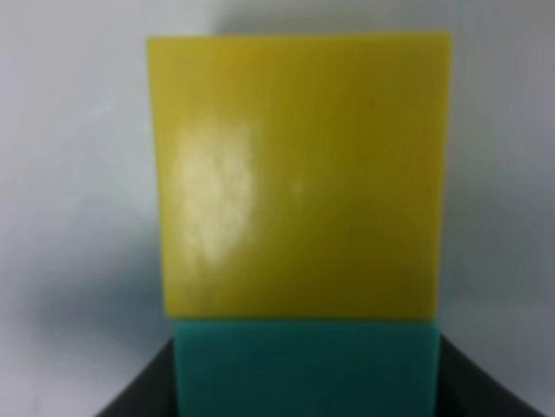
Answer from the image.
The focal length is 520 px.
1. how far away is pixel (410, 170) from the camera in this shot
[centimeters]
Approximately 8.0 cm
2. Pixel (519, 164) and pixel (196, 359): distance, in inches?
Approximately 2.9 in
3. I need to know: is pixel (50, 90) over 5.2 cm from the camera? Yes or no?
Yes
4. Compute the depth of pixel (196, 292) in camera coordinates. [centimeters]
Approximately 8.7 cm
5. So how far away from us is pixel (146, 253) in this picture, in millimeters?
Approximately 116 mm
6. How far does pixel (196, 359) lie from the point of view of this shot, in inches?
Approximately 3.5 in
